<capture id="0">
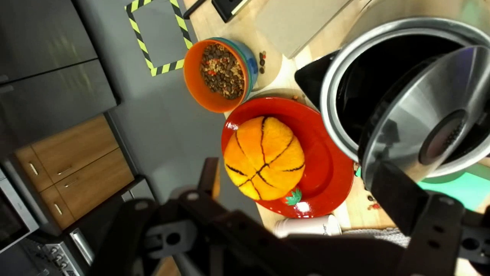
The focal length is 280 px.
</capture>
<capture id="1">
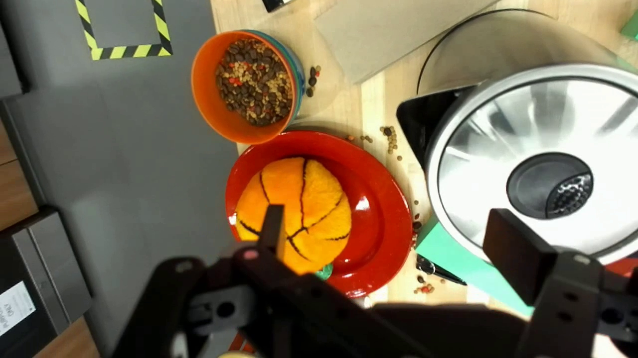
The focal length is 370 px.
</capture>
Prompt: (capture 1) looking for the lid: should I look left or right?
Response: right

